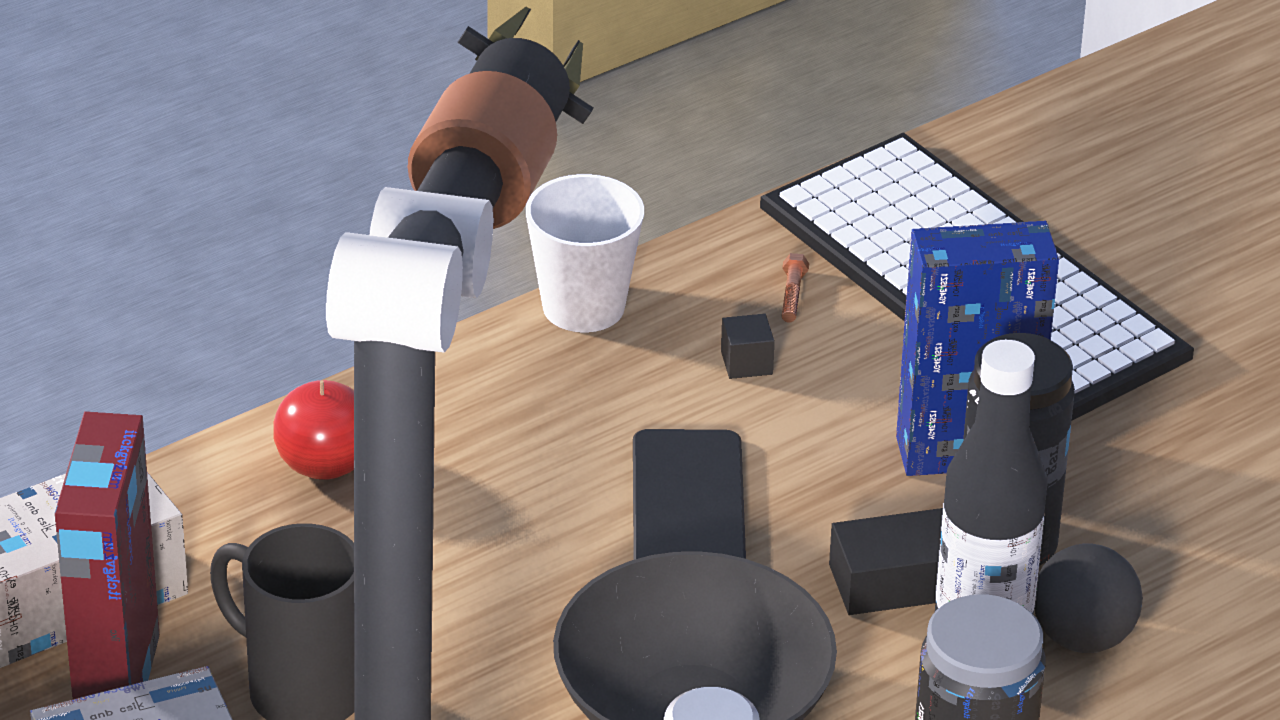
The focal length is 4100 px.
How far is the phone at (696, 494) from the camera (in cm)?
260.9
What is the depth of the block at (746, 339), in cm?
268.9
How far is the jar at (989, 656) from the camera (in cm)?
234.8
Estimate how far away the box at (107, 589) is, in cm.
242.7
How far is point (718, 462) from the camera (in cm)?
263.6
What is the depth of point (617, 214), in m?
2.75
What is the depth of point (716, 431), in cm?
266.0
